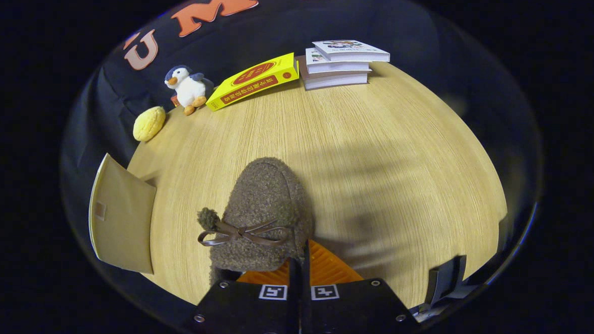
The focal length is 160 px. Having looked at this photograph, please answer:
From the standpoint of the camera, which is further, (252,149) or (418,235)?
(252,149)

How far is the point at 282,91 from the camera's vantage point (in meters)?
0.372

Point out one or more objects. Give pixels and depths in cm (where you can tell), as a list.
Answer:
- thin bow (241, 234)
- brown fleece shoe (262, 213)
- wooden worktop (375, 153): 21.9 cm

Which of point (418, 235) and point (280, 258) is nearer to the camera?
point (280, 258)

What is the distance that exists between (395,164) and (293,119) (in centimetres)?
19.9

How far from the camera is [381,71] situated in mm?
351

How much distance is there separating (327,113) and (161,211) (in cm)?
41.7

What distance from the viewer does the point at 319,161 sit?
0.763 ft

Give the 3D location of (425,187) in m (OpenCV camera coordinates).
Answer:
(0.173, 0.028, 0.172)

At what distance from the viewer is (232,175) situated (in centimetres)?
25.6

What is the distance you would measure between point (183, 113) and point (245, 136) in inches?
16.62

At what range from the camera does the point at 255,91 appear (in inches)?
14.24

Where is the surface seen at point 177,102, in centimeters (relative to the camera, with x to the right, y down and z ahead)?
(-44.7, -28.5, 45.3)

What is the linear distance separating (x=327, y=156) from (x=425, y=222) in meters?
0.171

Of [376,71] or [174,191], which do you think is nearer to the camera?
[174,191]

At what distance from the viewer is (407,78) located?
31.9cm

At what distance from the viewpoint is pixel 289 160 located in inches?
9.65

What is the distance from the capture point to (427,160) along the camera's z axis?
19.2cm
